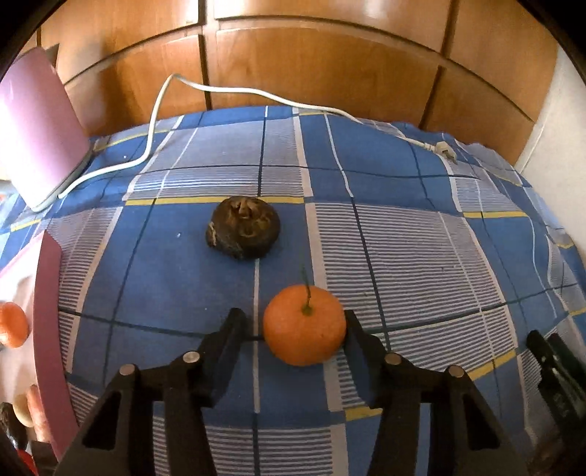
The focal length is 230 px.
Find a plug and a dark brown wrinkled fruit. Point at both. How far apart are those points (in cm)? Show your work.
Plug: pixel (445, 150), depth ≈ 23.7 cm
Dark brown wrinkled fruit: pixel (244, 231), depth ≈ 13.2 cm
Offset in the image plane ≈ 28.1 cm
Depth offset = 23.7 - 13.2 = 10.5 cm
Total distance = √(offset in the image plane² + depth offset²) = √(28.1² + 10.5²) = 30.0 cm
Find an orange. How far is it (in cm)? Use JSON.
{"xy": [305, 326], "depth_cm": 9.2}
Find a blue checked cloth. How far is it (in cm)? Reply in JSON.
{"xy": [403, 256], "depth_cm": 15.5}
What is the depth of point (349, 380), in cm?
10.5
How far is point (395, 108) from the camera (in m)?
0.304
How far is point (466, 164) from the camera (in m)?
0.268
